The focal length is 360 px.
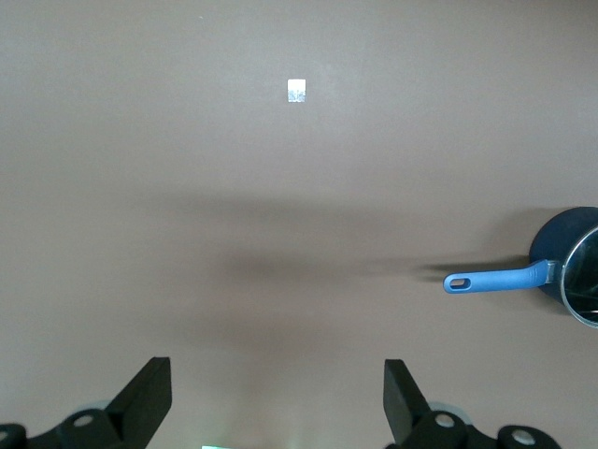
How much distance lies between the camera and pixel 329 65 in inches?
19.86

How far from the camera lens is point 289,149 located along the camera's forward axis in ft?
1.746

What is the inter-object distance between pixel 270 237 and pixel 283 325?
15.5 centimetres

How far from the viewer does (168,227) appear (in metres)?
0.558

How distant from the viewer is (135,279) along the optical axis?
578mm

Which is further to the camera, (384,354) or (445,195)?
(384,354)

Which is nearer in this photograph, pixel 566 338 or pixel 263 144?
pixel 263 144

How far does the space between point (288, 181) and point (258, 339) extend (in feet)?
0.881

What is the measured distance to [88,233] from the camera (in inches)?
21.98

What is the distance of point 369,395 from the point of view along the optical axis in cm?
63.9

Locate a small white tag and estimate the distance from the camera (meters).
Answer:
(296, 91), 0.512 meters

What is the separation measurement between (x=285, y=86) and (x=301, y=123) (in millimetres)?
56

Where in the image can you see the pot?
[574, 267]

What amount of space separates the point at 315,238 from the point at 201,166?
20.3 centimetres

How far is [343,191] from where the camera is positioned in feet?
1.803

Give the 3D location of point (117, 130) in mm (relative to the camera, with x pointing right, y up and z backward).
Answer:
(-267, 142, -521)

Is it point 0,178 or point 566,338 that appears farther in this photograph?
point 566,338

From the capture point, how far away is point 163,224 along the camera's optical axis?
0.557m

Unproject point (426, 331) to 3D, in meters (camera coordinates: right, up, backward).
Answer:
(0.211, -0.174, -0.611)
